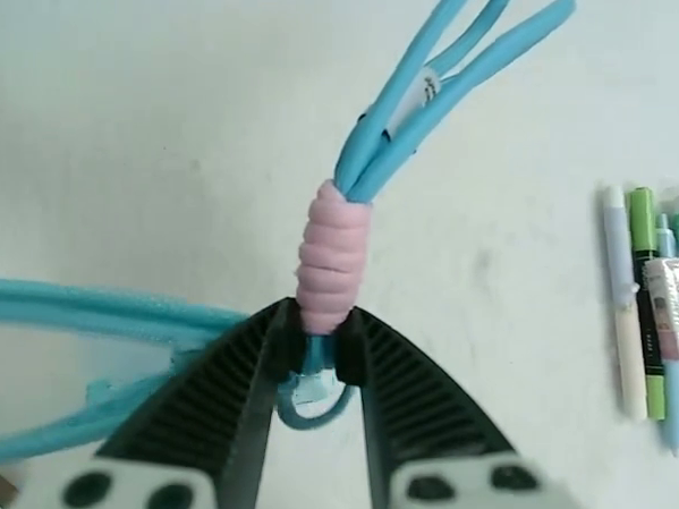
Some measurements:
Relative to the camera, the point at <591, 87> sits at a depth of 33 centimeters.
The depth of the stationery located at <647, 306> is 31 centimeters.
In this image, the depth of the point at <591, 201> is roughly 33 centimeters.
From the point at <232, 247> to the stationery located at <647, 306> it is 26 centimeters.
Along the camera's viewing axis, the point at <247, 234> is 33 centimeters out.
